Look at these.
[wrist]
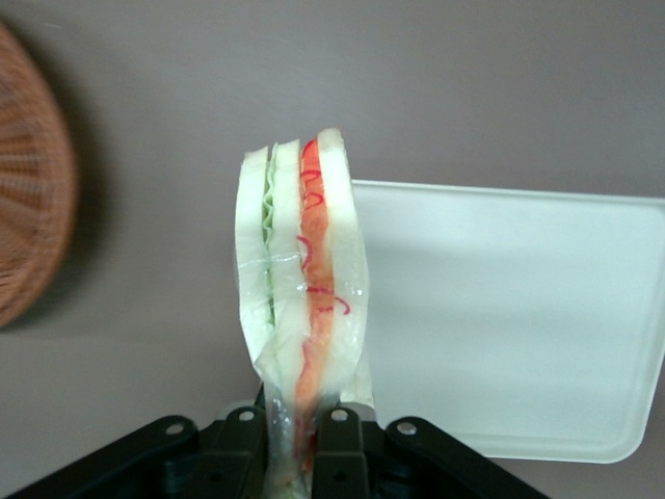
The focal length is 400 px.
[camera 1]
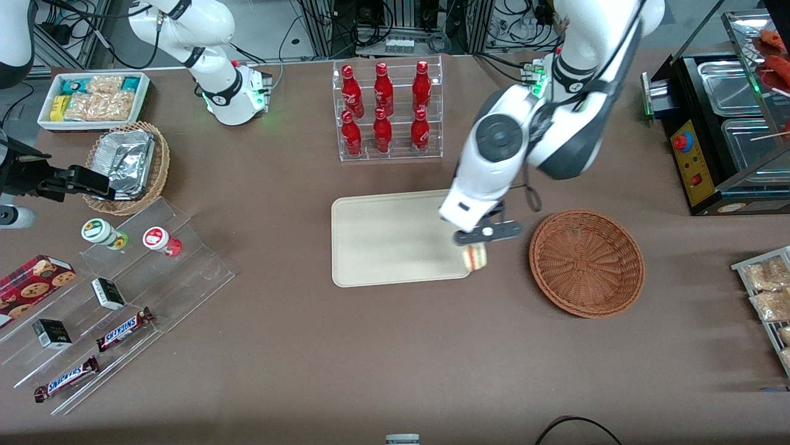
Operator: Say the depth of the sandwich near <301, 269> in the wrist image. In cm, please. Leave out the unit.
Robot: 14.3
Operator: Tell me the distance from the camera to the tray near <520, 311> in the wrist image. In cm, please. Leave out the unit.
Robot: 37.8
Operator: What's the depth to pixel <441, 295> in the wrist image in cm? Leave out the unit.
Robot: 37.5
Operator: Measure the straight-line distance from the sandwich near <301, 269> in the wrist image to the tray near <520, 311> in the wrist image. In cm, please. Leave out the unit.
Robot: 30.3
